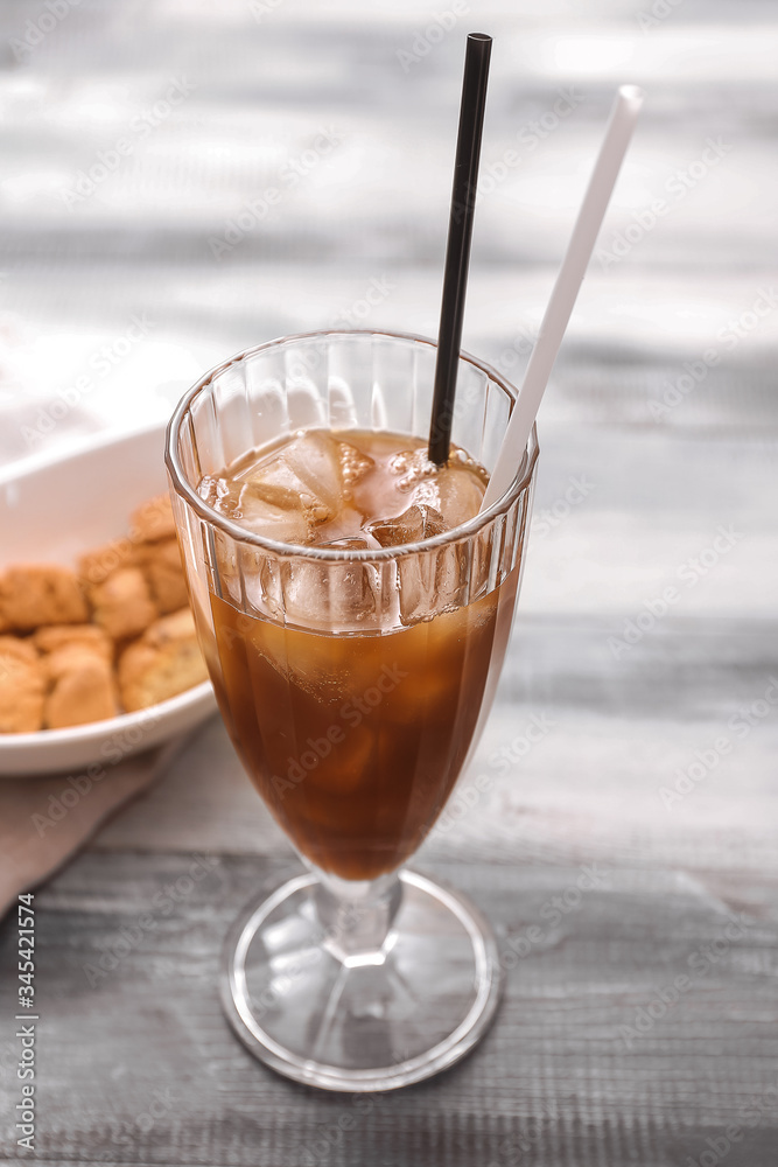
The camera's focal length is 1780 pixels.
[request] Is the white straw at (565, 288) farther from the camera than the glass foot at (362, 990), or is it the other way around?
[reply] My answer is the glass foot.
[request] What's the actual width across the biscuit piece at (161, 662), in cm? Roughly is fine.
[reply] Approximately 2 centimeters.
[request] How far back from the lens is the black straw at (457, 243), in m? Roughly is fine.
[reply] Somewhere near 0.38 meters.
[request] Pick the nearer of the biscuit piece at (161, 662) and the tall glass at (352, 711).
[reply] Pretty sure it's the tall glass.
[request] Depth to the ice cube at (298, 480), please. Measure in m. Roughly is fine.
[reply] The ice cube at (298, 480) sits about 0.42 meters away.
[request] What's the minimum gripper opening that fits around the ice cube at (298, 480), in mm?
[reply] That'd be about 25 millimeters.
